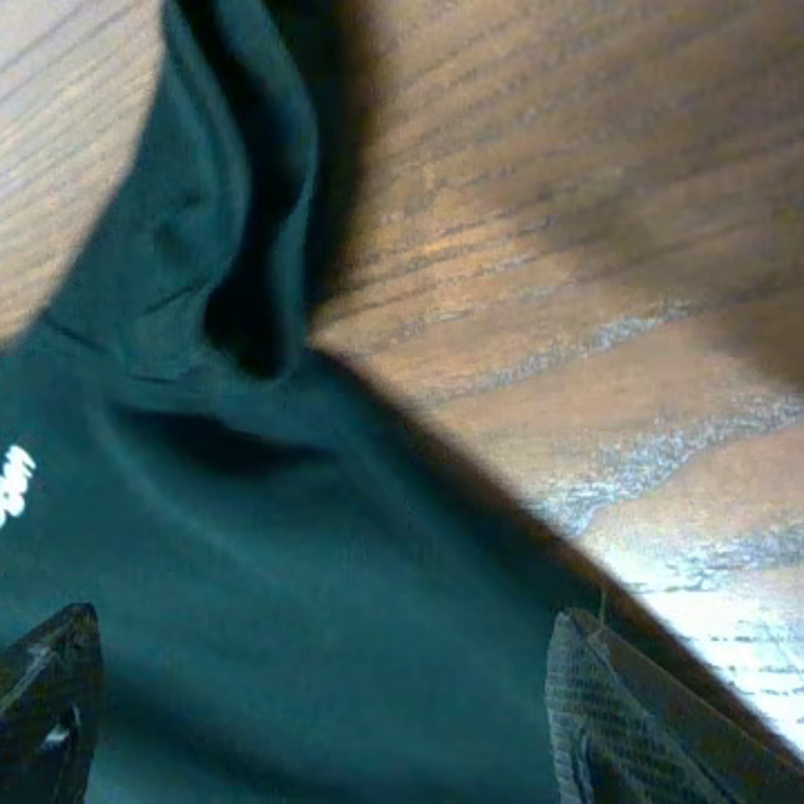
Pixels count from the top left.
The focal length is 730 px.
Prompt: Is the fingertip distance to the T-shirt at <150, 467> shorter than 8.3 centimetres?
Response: no

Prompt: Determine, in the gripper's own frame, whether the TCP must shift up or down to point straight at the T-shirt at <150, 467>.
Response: down

